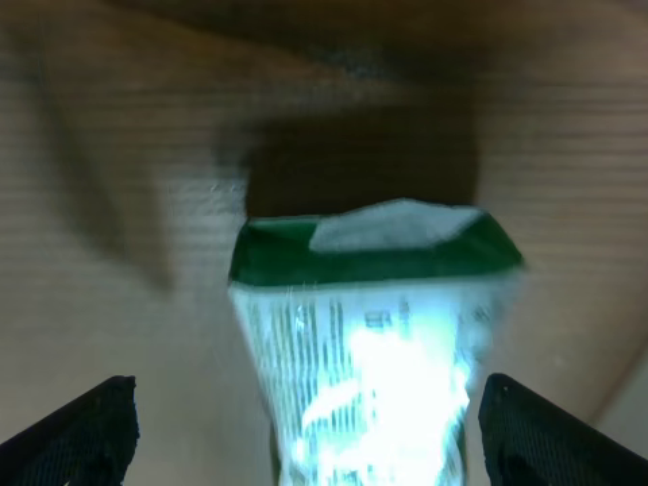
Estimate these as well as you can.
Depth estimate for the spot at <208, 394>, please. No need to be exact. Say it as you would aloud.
Thirteen centimetres.
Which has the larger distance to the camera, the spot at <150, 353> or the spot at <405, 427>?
The spot at <150, 353>.
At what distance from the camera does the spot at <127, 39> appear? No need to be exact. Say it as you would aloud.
Eight centimetres.
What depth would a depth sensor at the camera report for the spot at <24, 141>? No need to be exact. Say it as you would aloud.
Nine centimetres.
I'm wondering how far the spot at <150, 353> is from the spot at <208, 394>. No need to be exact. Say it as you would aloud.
Two centimetres.
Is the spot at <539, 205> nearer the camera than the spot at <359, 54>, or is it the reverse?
The spot at <359, 54>.
